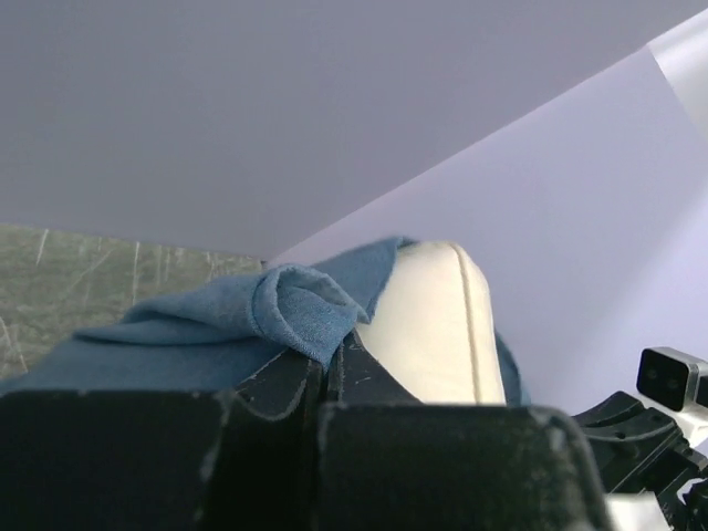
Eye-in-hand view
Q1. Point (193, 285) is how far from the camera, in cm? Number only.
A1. 84.5

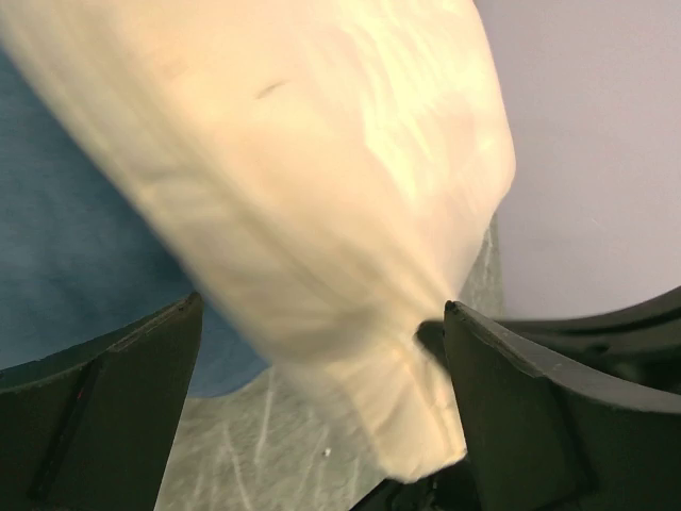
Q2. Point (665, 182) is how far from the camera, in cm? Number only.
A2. 54.3

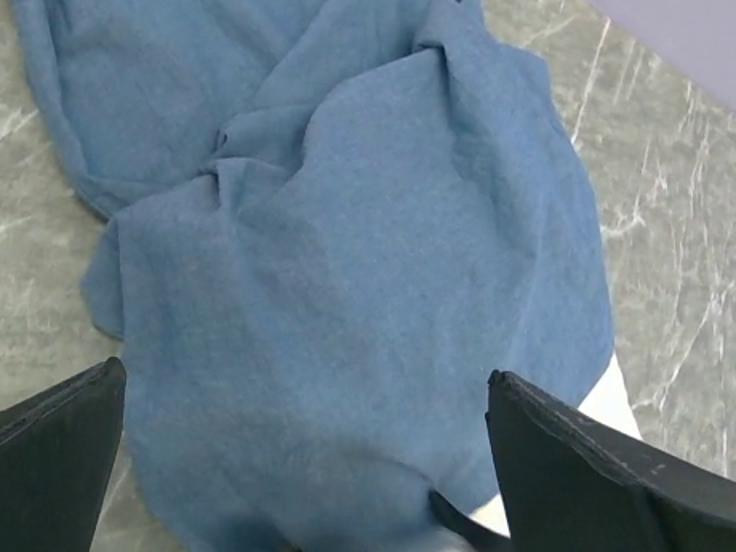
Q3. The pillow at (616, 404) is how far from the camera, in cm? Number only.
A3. 49.2

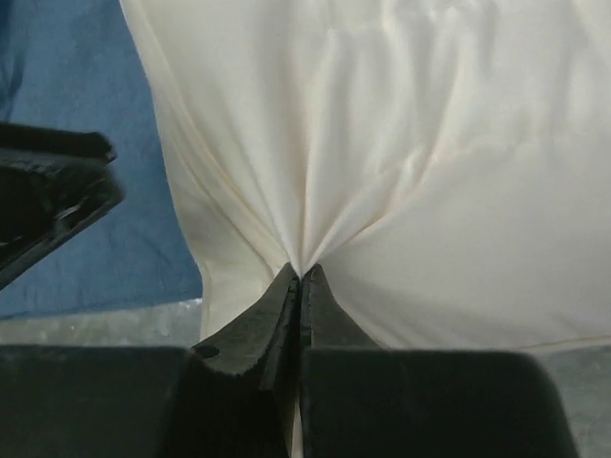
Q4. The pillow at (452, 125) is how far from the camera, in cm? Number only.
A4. 24.2

